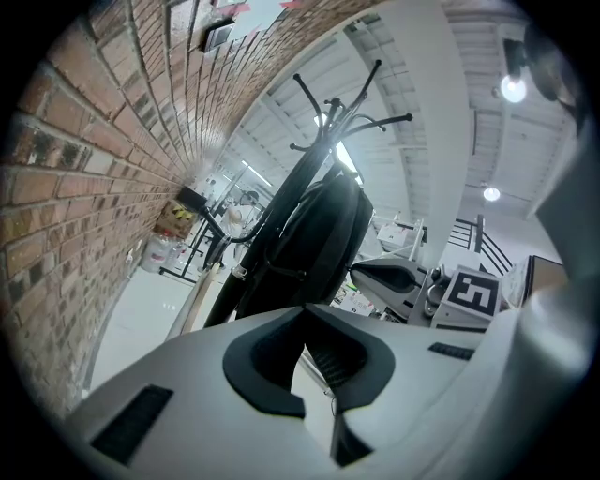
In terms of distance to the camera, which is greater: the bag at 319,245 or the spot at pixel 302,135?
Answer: spot at pixel 302,135
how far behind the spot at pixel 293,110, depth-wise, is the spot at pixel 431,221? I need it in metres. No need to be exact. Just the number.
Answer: 0.4
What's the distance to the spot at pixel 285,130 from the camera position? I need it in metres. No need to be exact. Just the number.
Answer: 2.1
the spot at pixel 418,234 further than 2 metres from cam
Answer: nope
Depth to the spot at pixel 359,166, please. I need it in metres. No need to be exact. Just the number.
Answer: 2.0
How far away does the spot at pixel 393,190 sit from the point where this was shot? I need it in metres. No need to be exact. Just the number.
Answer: 2.0
